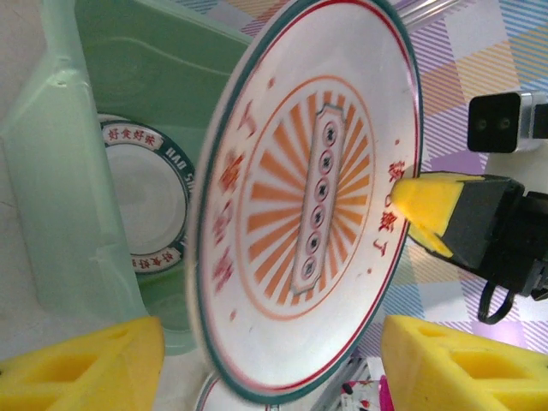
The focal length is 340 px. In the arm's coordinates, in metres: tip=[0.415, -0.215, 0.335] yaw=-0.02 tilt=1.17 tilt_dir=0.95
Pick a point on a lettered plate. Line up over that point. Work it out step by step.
Lettered plate: at (297, 231)
Going straight down, the gripper lands at: (209, 336)
Gap right in the image: about 0.041 m
Gap up in the image: about 0.045 m
Image right, in the arm's axes = (cos(yaw), sin(yaw)) = (cos(-0.02), sin(-0.02)) = (1.000, -0.020)
Image up, in the arm's axes = (-sin(yaw), cos(yaw)) = (0.020, 1.000)
Move = gap right * image right + gap up * image up = 0.041 * (1.000, -0.020) + 0.045 * (0.020, 1.000) = (0.042, 0.044) m
Goal = tip + move = (0.415, -0.215) + (0.042, 0.044) = (0.457, -0.171) m
Distance to move = sqrt(0.042^2 + 0.044^2) = 0.061 m
Lined up before the move (within 0.02 m)? 0.061 >= 0.02, so no
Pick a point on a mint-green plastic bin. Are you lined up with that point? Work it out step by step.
Mint-green plastic bin: at (147, 62)
Going straight down, the gripper lands at: (209, 336)
Gap right in the image: about 0.037 m (as if seen from straight overhead; perspective puts the point's pixel left of the landing spot)
Gap up in the image: about 0.245 m
Image right, in the arm's axes = (cos(yaw), sin(yaw)) = (cos(-0.02), sin(-0.02)) = (1.000, -0.020)
Image up, in the arm's axes = (-sin(yaw), cos(yaw)) = (0.020, 1.000)
Move = gap right * image right + gap up * image up = 0.037 * (1.000, -0.020) + 0.245 * (0.020, 1.000) = (0.042, 0.244) m
Goal = tip + move = (0.415, -0.215) + (0.042, 0.244) = (0.457, 0.029) m
Distance to move = sqrt(0.042^2 + 0.244^2) = 0.248 m
Lined up (within 0.02 m)? 0.248 >= 0.02, so no
